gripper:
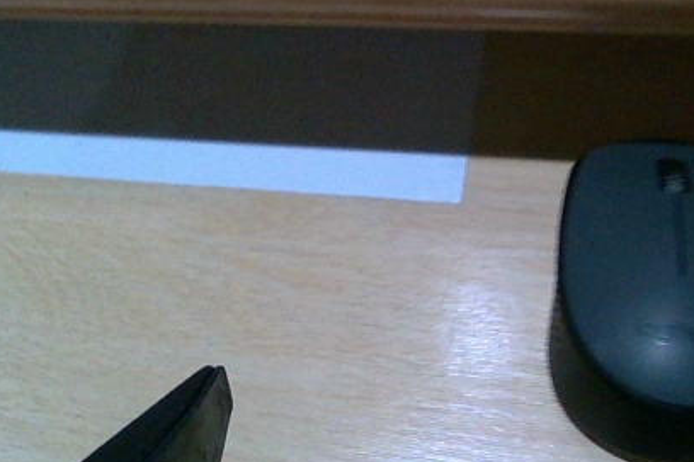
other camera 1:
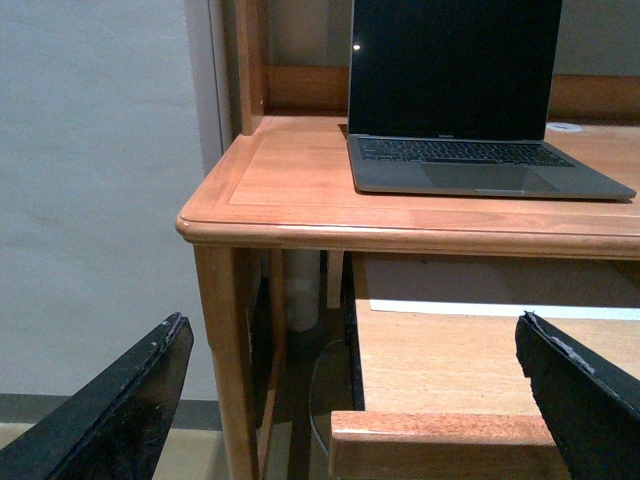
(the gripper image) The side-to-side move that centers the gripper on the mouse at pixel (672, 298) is 49mm right.
